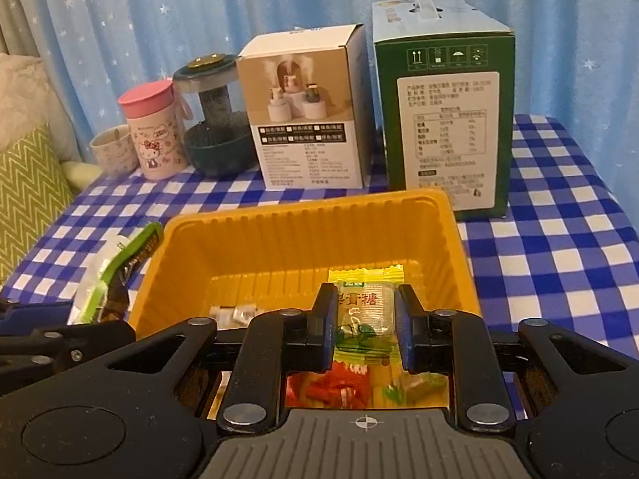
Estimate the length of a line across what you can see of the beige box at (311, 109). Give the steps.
Real size ≈ 15.1 cm
Endpoints: (248, 116), (371, 104)
Apparent size = √((371 - 248)² + (116 - 104)²) = 124 px
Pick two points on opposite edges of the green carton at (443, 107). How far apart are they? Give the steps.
Real size ≈ 12.4 cm
Endpoints: (382, 111), (513, 104)
Apparent size = √((513 - 382)² + (111 - 104)²) = 131 px
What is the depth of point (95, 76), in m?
1.012
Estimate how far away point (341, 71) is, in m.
0.440
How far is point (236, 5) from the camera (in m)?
0.737
